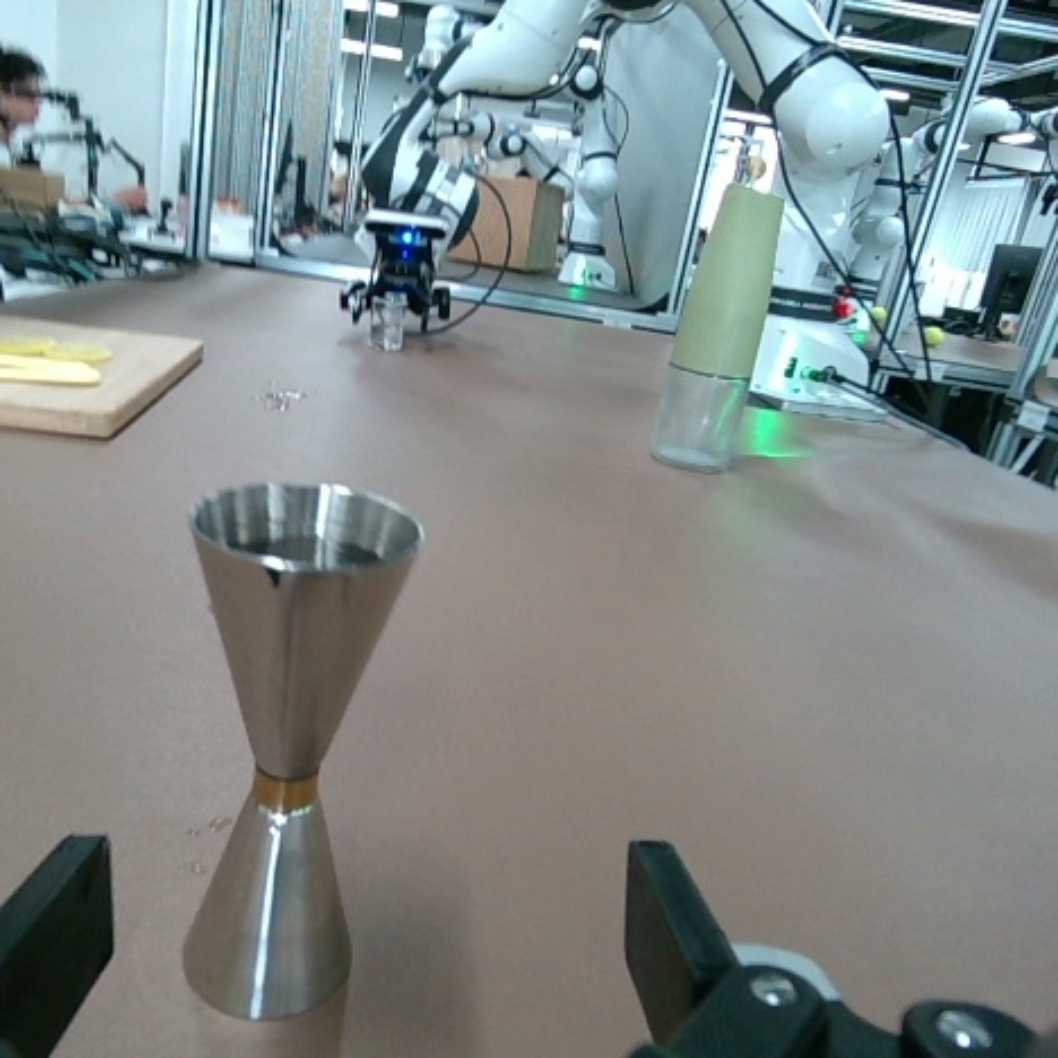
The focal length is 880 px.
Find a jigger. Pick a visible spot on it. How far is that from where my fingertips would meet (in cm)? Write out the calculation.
Where the fingertips would meet: pixel (372, 856), depth ≈ 16.4 cm
Jigger: pixel (297, 744), depth ≈ 18.2 cm
Forward = object depth - fingertip depth = 18.2 - 16.4 = 1.8 cm
Right of the fingertips ≈ -1.7 cm
Down from the fingertips ≈ -1.6 cm
Total distance = sqrt(forward^2 + right^2 + down^2) = sqrt(1.8^2 + (-1.7)^2 + (-1.6)^2) = 2.9 cm
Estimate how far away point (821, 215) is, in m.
1.10
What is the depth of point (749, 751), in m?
0.34
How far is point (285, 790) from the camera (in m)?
0.19
